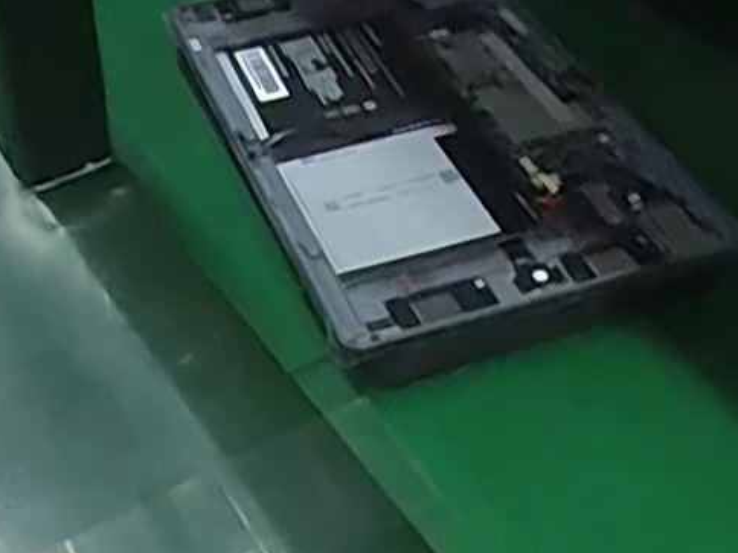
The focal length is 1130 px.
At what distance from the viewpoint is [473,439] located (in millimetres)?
432

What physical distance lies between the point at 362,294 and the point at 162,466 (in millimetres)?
101

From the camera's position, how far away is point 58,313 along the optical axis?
44.3cm

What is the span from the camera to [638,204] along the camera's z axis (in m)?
0.48

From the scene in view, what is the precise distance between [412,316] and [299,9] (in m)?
0.23

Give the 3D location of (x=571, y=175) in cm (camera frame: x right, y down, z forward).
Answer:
(8.3, -4.3, 49.0)

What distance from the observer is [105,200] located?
487 millimetres

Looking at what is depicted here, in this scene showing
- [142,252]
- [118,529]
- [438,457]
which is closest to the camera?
[118,529]

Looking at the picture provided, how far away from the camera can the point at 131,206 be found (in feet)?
1.58

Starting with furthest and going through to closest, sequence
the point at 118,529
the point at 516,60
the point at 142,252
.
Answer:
the point at 516,60, the point at 142,252, the point at 118,529

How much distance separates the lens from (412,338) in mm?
418

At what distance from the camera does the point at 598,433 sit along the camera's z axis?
1.517 ft

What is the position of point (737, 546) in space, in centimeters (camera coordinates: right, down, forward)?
(13.8, 10.2, 45.4)

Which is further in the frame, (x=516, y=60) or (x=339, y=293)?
(x=516, y=60)

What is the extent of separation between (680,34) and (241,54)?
0.981 ft

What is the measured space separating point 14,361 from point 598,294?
22.5cm

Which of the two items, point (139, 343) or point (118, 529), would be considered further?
point (139, 343)

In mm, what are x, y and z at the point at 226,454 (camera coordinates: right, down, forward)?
(-51, 63, 397)

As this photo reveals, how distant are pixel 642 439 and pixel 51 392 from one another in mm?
235

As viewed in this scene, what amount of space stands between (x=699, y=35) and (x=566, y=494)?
1.221 ft

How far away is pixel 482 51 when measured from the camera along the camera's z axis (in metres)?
0.56

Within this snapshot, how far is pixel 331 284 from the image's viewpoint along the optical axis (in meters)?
0.44
